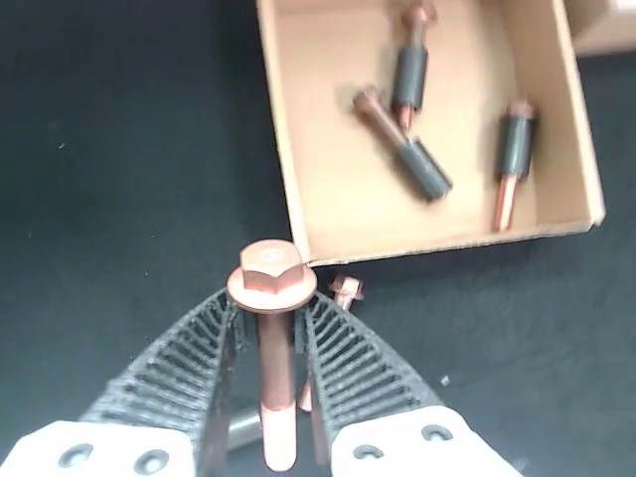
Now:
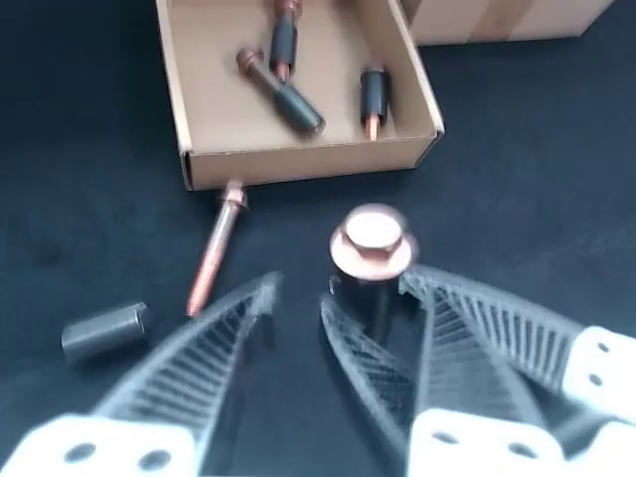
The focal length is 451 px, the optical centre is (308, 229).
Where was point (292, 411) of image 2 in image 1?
out of view
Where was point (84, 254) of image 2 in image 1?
hidden
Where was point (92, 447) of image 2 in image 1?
on the gripper
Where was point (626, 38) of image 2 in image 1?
out of view
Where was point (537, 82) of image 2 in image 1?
out of view
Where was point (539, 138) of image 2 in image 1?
out of view
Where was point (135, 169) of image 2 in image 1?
hidden
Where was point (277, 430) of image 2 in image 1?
out of view
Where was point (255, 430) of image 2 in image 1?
out of view
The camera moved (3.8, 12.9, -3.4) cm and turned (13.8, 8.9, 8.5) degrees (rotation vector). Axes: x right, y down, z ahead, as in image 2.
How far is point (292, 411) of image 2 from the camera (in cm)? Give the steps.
Match in image 1: out of view, so can't triangulate
Depth ≈ 22.3 cm
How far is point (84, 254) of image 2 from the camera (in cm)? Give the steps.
Match in image 1: hidden, so can't triangulate
Depth ≈ 22.1 cm
